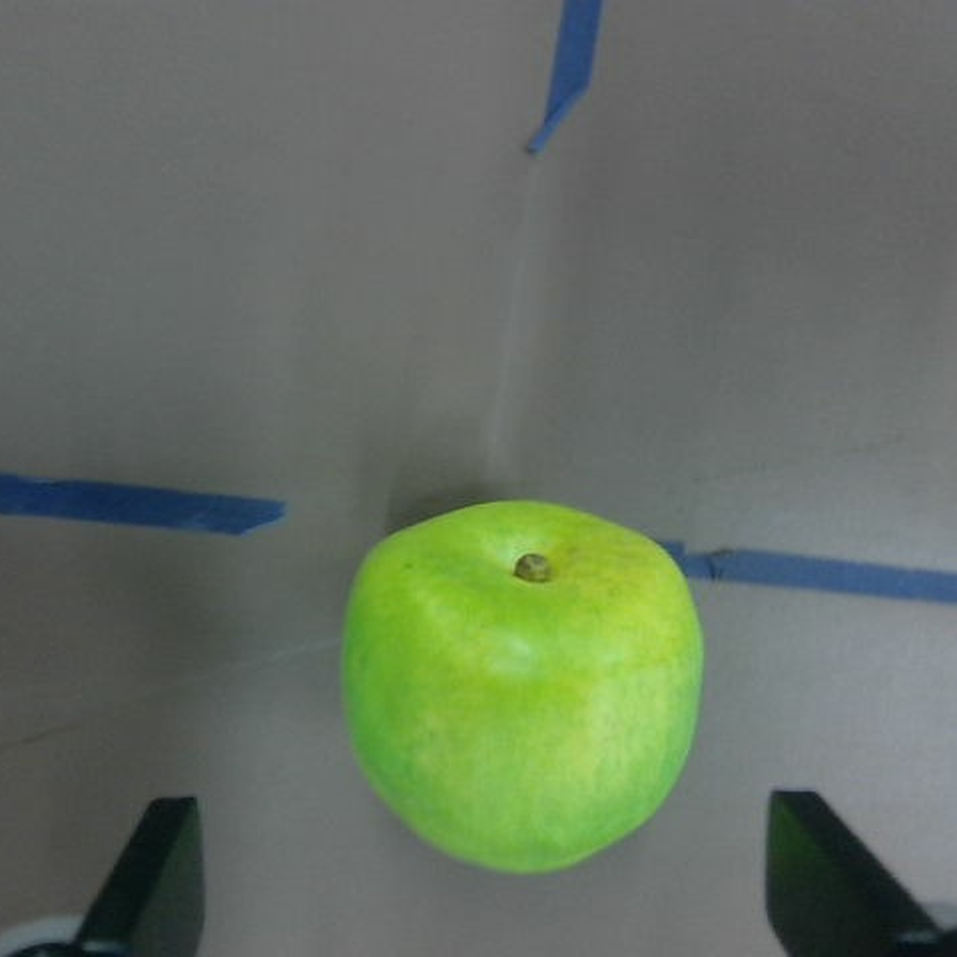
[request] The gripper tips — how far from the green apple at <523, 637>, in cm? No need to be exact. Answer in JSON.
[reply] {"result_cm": 3}
